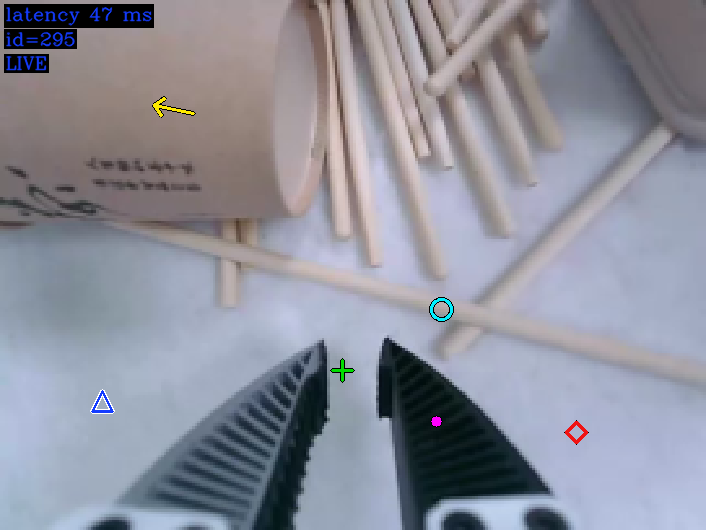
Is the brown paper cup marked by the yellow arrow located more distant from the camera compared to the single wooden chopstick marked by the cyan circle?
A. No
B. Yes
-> A
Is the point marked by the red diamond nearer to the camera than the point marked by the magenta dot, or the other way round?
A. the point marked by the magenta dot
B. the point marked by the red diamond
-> A
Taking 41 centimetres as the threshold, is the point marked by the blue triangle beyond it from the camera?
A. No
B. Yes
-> A
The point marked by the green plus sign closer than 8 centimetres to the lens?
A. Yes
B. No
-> B
